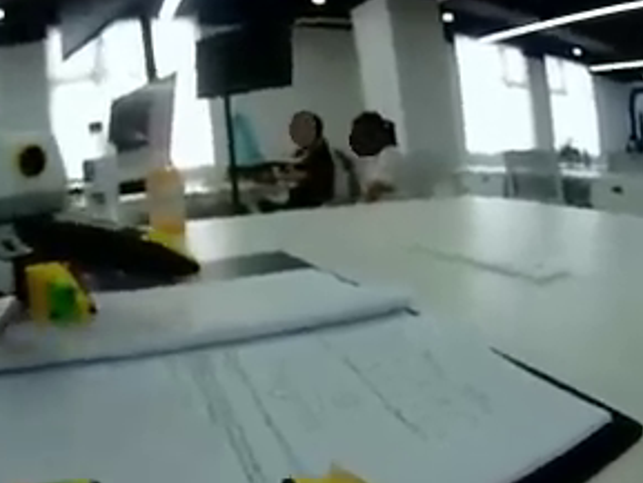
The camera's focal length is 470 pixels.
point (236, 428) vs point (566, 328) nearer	point (236, 428)
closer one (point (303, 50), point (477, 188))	point (477, 188)
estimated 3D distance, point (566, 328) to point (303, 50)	5.2 m
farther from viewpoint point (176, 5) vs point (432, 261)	point (176, 5)
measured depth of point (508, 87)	5.7 m
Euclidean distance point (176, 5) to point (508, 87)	4.2 m
